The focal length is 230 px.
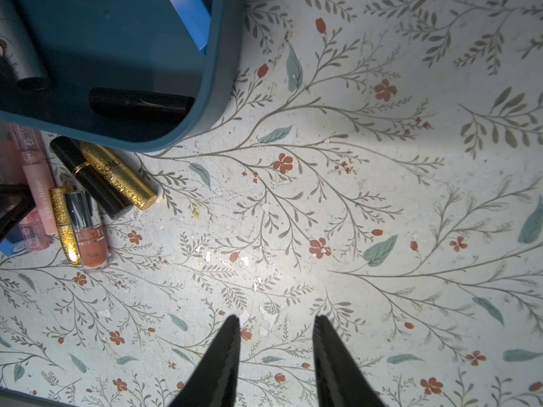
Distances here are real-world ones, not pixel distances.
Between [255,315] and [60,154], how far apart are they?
221mm

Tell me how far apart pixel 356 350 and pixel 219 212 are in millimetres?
178

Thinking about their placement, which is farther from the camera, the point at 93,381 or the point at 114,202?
the point at 93,381

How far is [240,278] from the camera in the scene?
0.727 ft

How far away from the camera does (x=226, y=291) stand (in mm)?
228

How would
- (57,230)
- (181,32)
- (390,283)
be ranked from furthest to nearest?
1. (57,230)
2. (390,283)
3. (181,32)

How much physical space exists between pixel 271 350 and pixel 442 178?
21.4 cm

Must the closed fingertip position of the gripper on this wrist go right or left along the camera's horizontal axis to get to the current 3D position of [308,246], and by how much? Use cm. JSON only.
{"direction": "right", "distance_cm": 2.9}

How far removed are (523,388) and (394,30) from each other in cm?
30.0

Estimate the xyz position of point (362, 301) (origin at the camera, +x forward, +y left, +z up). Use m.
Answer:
(0.205, -0.083, -0.082)

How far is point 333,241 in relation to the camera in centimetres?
19.7

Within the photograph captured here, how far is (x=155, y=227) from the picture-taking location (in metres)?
0.23

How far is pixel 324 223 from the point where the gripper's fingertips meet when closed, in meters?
0.11

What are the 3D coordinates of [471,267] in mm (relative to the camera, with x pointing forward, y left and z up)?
(181, -163, -48)

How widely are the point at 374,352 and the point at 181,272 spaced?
0.654 feet

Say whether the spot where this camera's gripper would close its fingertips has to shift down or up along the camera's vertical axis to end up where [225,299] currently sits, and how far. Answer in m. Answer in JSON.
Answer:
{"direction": "down", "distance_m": 0.040}

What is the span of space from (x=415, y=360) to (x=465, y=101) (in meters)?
0.21

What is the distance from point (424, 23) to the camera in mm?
151

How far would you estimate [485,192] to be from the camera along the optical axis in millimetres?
167

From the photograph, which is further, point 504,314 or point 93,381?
point 93,381

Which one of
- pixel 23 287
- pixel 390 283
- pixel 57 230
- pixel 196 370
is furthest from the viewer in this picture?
pixel 23 287

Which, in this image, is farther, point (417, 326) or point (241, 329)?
point (241, 329)

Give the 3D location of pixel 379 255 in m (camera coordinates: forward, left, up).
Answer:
(0.193, -0.093, -0.041)

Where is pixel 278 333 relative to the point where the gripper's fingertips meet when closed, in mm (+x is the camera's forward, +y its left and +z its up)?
(132, -3, -71)

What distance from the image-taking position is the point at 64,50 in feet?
0.64

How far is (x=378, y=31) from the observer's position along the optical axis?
0.16 meters

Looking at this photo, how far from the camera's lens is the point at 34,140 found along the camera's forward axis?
22.2cm
